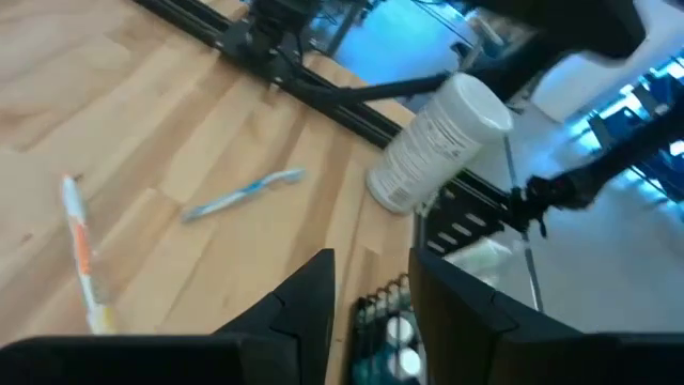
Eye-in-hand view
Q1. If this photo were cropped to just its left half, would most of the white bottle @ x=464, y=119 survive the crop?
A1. No.

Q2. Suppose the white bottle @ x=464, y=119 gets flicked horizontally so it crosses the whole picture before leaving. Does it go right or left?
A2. Left.

